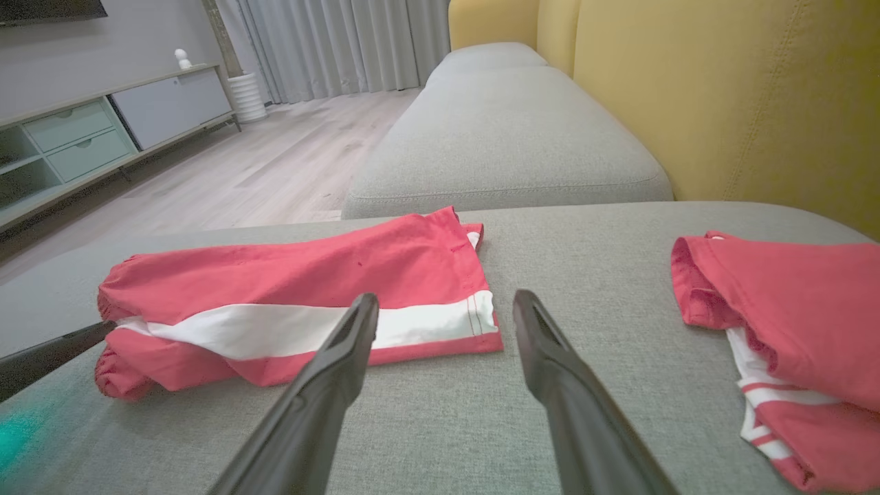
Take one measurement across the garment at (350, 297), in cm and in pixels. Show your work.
Physical span ≈ 25.2 cm
Opposite edges: (108, 334), (484, 277)
Apparent span = sqrt((484 - 108)^2 + (334 - 277)^2) = 380 px
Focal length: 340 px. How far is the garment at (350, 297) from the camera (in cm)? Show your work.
Distance from the camera = focal length * physical span / apparent span = 340 * 25.2 / 380 = 22.5 cm
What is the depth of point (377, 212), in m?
0.567
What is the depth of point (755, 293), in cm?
19.8
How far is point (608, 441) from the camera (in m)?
0.061
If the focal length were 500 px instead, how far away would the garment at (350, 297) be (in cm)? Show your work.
Distance from the camera = focal length * physical span / apparent span = 500 * 25.2 / 380 = 33.2 cm
